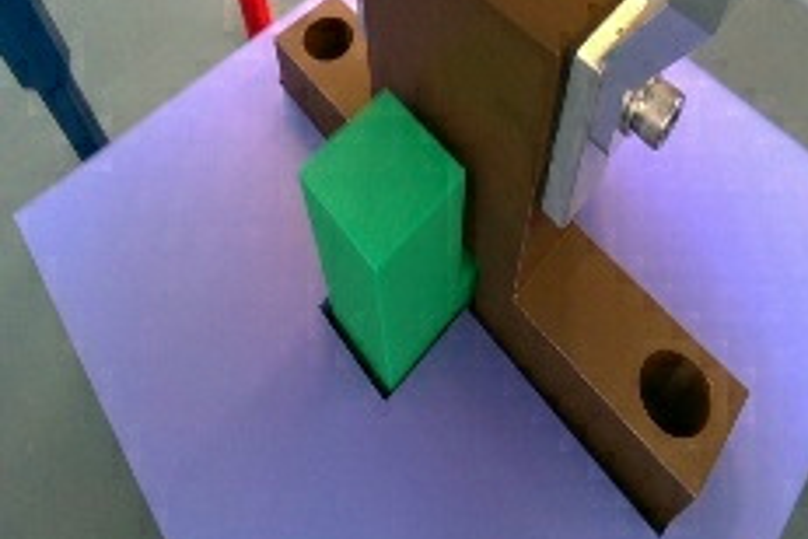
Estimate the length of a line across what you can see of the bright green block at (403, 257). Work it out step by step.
True size ≈ 6.1 cm
Endpoints: (313, 161), (457, 314)
Size in the image = √((457 − 313)² + (314 − 161)²) = 210 px
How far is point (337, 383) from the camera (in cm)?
16.8
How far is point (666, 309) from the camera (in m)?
0.180
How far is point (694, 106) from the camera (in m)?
0.219
